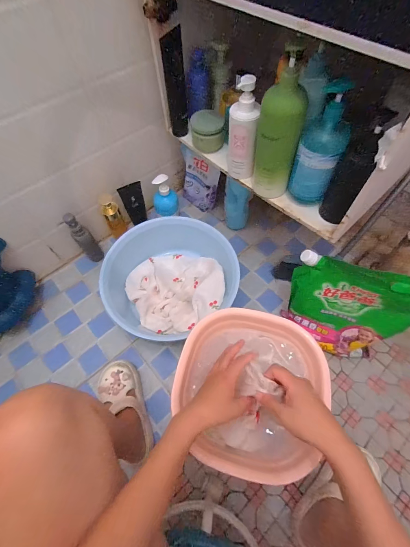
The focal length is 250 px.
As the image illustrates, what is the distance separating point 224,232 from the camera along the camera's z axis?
3.141 feet

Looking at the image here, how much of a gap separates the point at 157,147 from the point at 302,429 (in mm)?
859

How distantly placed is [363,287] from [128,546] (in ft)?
1.960

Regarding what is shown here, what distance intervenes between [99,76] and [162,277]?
56.1 cm

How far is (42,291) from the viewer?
84.2cm

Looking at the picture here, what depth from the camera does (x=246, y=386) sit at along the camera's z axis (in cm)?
40.2

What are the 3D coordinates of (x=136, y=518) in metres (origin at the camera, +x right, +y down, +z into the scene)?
(-0.078, 0.281, 0.288)

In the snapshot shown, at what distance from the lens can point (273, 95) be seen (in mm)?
427

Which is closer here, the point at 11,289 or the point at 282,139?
the point at 282,139

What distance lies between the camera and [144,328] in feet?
2.459

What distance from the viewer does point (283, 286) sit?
83.8cm

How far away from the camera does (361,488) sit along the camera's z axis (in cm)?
27.2

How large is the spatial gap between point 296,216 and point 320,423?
39.9 centimetres

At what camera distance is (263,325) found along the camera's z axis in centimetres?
52.7

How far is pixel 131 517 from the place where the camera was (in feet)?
0.945

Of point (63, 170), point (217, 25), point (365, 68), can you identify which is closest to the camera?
point (365, 68)

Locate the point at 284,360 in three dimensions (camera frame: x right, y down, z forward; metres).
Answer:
(0.163, 0.177, 0.512)

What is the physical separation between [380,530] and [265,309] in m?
0.583

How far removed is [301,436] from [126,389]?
1.525ft

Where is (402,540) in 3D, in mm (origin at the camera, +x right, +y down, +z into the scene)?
(191, 257, 242)

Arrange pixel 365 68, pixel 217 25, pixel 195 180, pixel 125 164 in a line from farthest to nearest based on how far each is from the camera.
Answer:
1. pixel 195 180
2. pixel 125 164
3. pixel 217 25
4. pixel 365 68

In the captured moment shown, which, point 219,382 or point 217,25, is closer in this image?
point 219,382

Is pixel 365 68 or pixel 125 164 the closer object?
pixel 365 68
